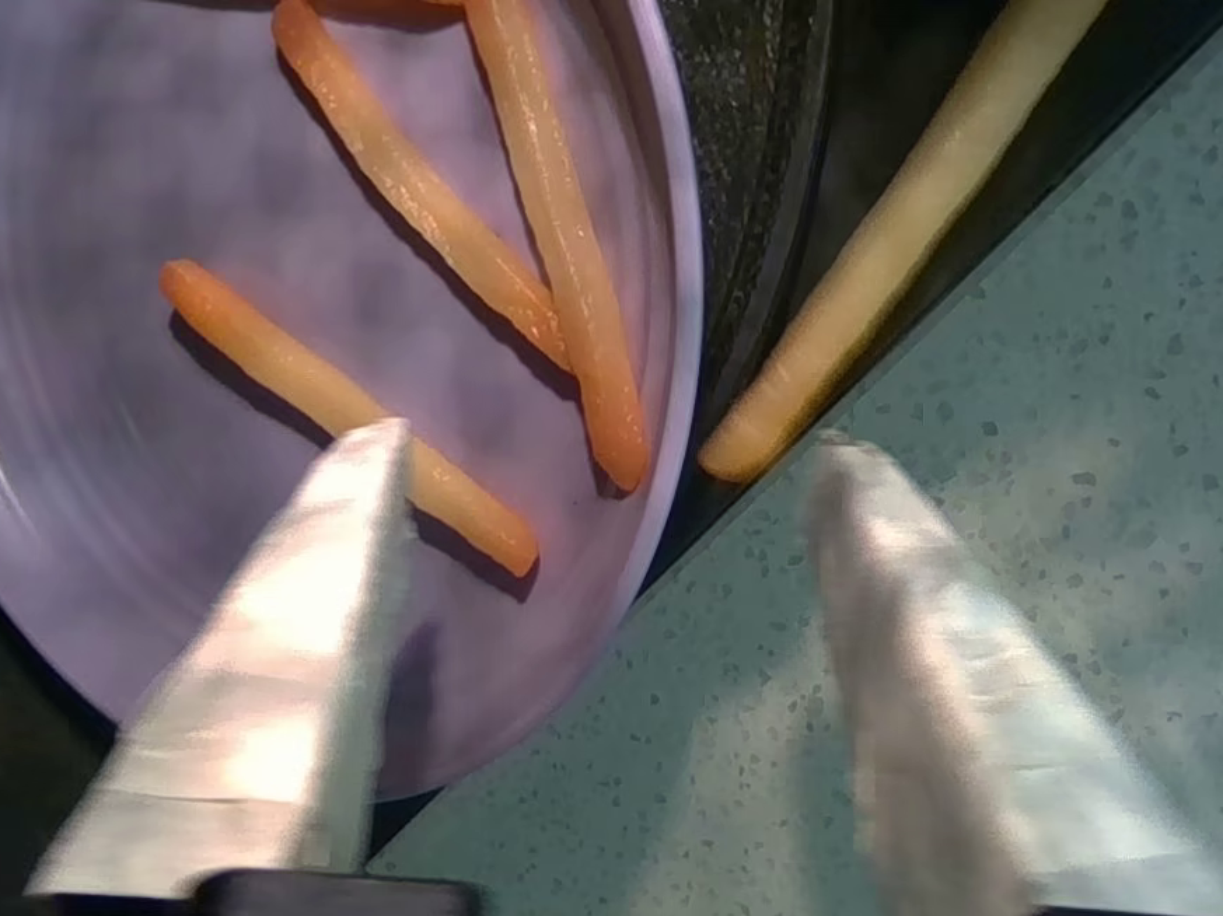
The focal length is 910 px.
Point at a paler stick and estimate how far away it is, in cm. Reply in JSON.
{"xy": [897, 237], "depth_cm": 12.8}
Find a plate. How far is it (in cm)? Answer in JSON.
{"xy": [41, 350], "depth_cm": 21.8}
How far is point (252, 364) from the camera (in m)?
0.178
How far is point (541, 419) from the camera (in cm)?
15.8
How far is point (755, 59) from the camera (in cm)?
13.4
